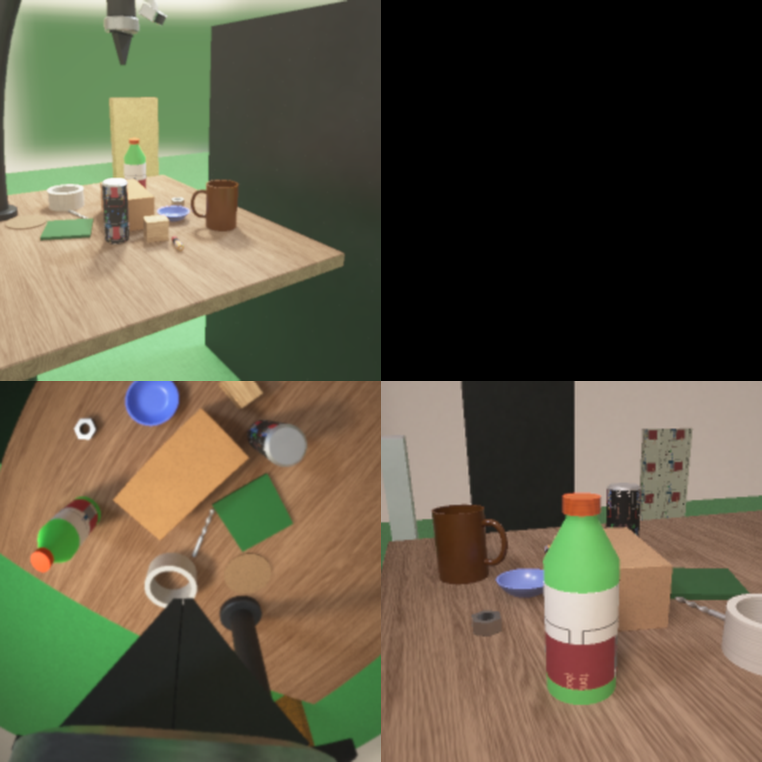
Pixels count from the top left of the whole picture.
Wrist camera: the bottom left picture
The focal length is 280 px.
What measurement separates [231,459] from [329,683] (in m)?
0.757

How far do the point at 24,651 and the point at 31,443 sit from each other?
209.4cm

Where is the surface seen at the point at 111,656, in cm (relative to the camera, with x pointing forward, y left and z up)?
(192.9, 57.4, -61.7)

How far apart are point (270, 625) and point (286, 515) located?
271mm

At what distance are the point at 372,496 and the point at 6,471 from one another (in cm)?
70.3

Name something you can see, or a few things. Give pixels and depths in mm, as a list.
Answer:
- bowl (151, 400): 372 mm
- block (240, 388): 323 mm
- can (278, 441): 285 mm
- tile (252, 513): 465 mm
- box (180, 474): 365 mm
- bottle (65, 532): 363 mm

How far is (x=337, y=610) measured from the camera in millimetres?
594

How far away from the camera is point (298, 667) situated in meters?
0.708

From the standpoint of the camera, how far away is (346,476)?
1.402 feet

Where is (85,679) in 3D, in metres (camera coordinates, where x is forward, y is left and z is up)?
(2.114, 0.883, -0.895)

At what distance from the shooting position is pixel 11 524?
0.492 m

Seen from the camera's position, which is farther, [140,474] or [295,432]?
[140,474]

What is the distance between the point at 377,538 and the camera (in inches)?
19.35

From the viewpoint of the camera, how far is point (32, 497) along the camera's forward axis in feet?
1.516

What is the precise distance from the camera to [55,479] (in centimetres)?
44.5

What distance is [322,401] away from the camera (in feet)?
1.183
